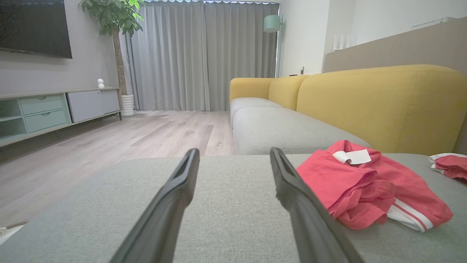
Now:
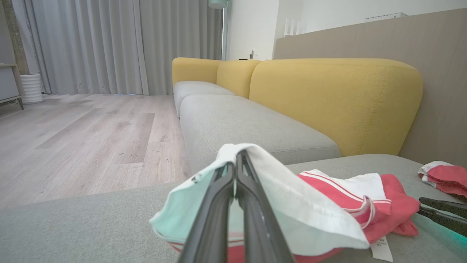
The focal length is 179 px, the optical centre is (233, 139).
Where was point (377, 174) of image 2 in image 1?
[365, 150]
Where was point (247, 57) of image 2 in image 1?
[297, 73]
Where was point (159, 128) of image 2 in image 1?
[216, 136]
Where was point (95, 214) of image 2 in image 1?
[177, 160]
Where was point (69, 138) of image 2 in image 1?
[152, 141]
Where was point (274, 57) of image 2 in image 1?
[323, 71]
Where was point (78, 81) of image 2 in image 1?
[159, 100]
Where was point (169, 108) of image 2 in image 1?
[225, 121]
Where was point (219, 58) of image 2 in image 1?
[273, 76]
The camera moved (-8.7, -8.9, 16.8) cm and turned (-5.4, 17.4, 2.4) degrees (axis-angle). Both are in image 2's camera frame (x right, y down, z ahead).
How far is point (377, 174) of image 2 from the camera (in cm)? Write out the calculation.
Same point in image 1: (365, 150)
Lens distortion: small
Without the rotation = (365, 150) rotated by (5.4, -17.4, -2.4) degrees = (295, 129)
Shift in x = 295 - 377 = -82 px
Pixels from centre = 295 - 233 = 62 px
Depth = (focal length · move right - pixels from centre · move ahead) / shift = (179 · (-8.7) - 62 · 16.8) / (-82) = (-1557.3 - 1041.6) / (-82) = -2598.9 / (-82) = 31.7 cm
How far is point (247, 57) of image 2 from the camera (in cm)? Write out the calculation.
Same point in image 1: (297, 73)
Lens distortion: small
Without the rotation = (297, 73) rotated by (5.4, -17.4, -2.4) degrees = (238, 56)
Shift in x = 238 - 247 = -9 px, too small to triangulate
Estimated depth ≈ 237.0 cm
